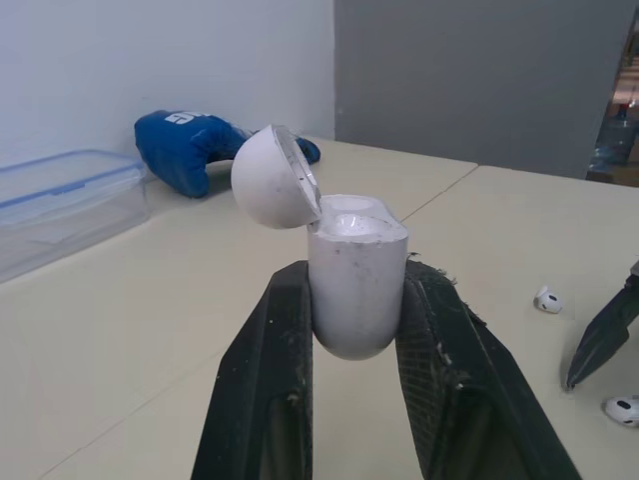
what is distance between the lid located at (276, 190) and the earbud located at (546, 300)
~29 cm
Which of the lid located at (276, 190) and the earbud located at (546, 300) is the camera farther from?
the earbud
